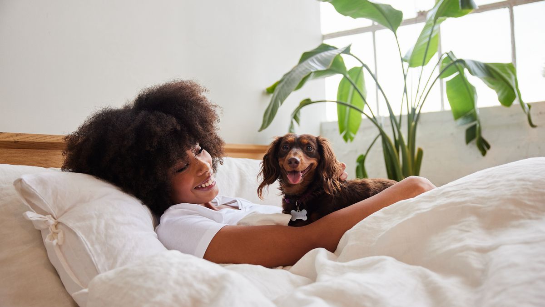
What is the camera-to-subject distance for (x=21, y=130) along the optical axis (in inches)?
60.4

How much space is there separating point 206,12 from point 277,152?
5.27 ft

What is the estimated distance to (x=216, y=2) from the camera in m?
2.77

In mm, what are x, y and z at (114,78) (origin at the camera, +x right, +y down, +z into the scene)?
(-774, -367, 1953)

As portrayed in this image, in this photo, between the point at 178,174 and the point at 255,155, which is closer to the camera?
the point at 178,174

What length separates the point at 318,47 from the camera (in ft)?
9.17

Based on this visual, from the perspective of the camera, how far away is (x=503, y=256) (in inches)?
26.0

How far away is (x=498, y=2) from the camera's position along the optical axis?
3.47 metres

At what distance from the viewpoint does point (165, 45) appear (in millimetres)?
2297

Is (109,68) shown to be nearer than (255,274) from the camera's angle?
No

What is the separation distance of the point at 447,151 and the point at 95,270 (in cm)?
326

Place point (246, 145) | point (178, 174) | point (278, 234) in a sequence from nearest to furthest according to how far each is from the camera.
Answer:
point (278, 234)
point (178, 174)
point (246, 145)

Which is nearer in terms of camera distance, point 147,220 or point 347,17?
point 147,220

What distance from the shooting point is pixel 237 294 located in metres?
0.59

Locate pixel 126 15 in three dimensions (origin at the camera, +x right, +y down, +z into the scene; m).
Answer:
(-0.74, -0.70, 2.03)

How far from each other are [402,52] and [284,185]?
9.81ft

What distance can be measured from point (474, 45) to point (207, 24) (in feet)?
8.02

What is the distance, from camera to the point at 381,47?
4.03 meters

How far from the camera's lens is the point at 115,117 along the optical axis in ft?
4.44

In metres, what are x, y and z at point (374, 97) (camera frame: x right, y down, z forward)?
(1.04, -0.57, 4.04)

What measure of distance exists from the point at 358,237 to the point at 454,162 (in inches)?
114

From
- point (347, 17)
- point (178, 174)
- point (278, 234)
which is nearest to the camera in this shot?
point (278, 234)

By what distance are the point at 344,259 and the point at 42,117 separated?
4.46ft
